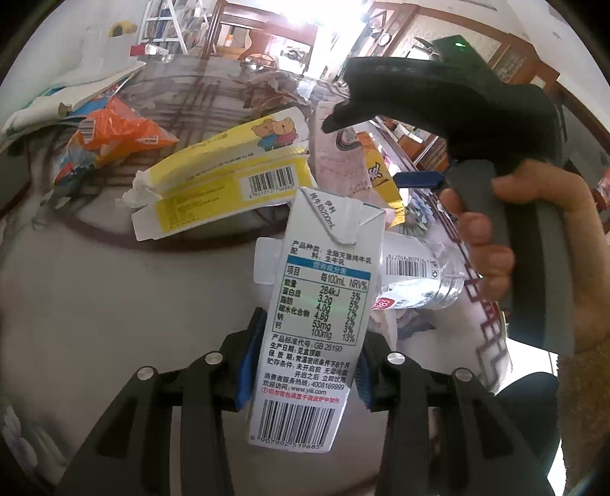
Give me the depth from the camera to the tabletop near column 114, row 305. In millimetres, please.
112mm
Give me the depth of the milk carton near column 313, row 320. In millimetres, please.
86mm
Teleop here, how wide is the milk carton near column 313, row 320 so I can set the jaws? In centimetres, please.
3.9cm
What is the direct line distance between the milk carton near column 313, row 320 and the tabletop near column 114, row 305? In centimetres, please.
12.9cm
